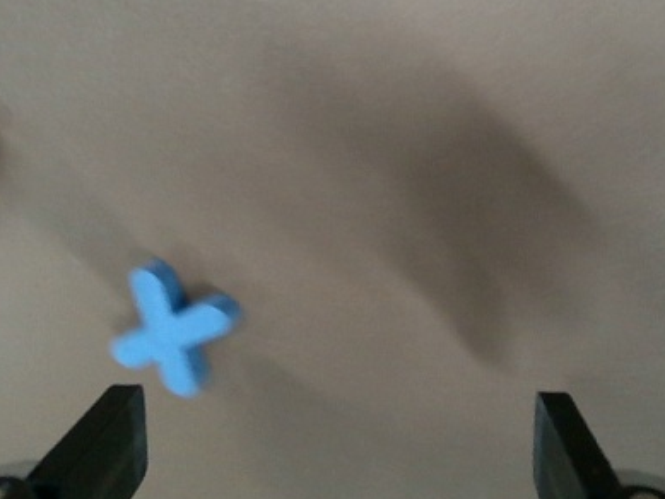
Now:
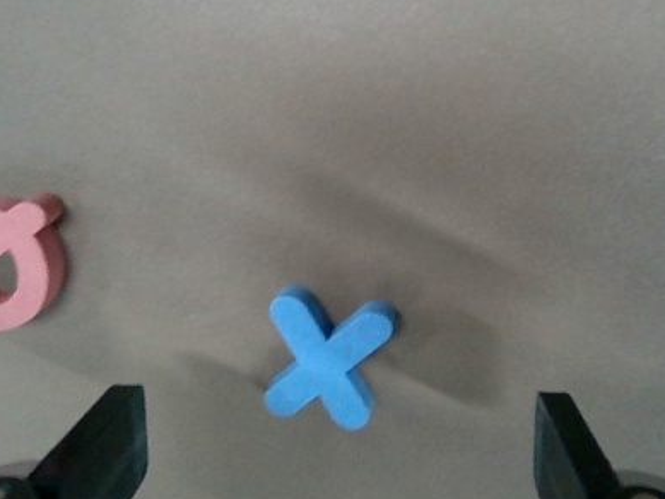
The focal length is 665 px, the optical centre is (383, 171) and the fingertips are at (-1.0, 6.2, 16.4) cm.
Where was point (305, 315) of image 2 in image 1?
[159, 290]
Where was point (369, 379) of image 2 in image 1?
[204, 358]
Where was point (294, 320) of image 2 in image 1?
[150, 292]
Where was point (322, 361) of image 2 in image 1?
[166, 333]
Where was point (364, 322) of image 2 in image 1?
[209, 313]
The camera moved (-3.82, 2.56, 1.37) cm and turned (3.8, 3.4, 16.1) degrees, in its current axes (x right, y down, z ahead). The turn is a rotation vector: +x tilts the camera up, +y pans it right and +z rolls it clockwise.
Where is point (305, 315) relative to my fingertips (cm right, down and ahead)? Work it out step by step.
Match in image 1: (159, 290)
Lens distortion: small
With the camera's turn undone = (159, 290) rotated by (-3.8, -3.4, -16.1) degrees = (160, 404)
Parallax in x = 160 - 305 = -145 px
Pixels from centre = 160 - 383 = -223 px
Depth = (focal length * move right - pixels from centre * move ahead) / parallax = (665 * (-3.82) - (-223) * 1.37) / (-145) = (-2540.3 - (-305.51)) / (-145) = -2234.79 / (-145) = 15.4 cm
Right of the camera = (x - centre x) * depth / focal length = (305 - 383) * 15.4 / 665 = -1.8 cm
Down from the camera = (y - centre y) * depth / focal length = (315 - 171) * 15.4 / 665 = 3.3 cm
Offset = (right, down, depth) - fingertips = (-1.8, 3.3, 15.4) - (-1.0, 6.2, 16.4) = (-0.8, -2.9, -1.0) cm
Would the fingertips close on that exact spot? no
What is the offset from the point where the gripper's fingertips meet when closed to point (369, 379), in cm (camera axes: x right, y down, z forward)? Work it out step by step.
Match in image 1: (204, 358)
Lens distortion: small
With the camera's turn undone = (204, 358) rotated by (-3.8, -3.4, -16.1) degrees = (225, 459)
Parallax in x = 225 - 369 = -144 px
Pixels from centre = 225 - 383 = -158 px
Depth = (focal length * move right - pixels from centre * move ahead) / parallax = (665 * (-3.82) - (-158) * 1.37) / (-144) = (-2540.3 - (-216.46)) / (-144) = -2323.84 / (-144) = 16.1 cm
Right of the camera = (x - centre x) * depth / focal length = (369 - 383) * 16.1 / 665 = -0.3 cm
Down from the camera = (y - centre y) * depth / focal length = (379 - 171) * 16.1 / 665 = 5.0 cm
Offset = (right, down, depth) - fingertips = (-0.3, 5.0, 16.1) - (-1.0, 6.2, 16.4) = (0.7, -1.2, -0.3) cm
Would the fingertips close on that exact spot? maybe
